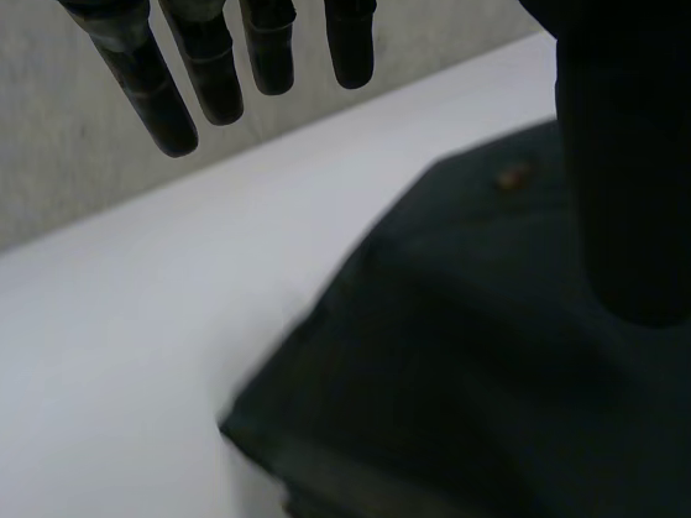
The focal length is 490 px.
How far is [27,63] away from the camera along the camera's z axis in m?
0.555

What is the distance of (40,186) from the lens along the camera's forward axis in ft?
1.980

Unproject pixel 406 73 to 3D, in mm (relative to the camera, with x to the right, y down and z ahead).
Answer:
(93, -285, 736)

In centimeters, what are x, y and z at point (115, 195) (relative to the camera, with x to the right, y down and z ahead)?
(-30.1, -8.3, 64.2)

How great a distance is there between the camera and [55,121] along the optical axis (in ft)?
1.922

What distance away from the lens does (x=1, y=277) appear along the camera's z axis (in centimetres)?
58.0

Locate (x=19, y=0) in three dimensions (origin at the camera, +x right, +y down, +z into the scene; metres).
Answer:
(-0.354, -0.281, 0.532)

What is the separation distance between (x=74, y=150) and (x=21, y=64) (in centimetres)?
10.4

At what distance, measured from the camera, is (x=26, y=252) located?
2.043 feet

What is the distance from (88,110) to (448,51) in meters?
0.519

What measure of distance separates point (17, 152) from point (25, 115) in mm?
45

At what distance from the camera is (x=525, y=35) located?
2.597 feet

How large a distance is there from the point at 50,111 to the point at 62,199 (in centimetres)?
10.7

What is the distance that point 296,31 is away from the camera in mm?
653

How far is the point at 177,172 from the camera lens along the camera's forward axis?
662 millimetres

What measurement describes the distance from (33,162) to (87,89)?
109 millimetres

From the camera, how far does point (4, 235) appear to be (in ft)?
1.994

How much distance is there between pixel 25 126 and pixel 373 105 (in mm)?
447
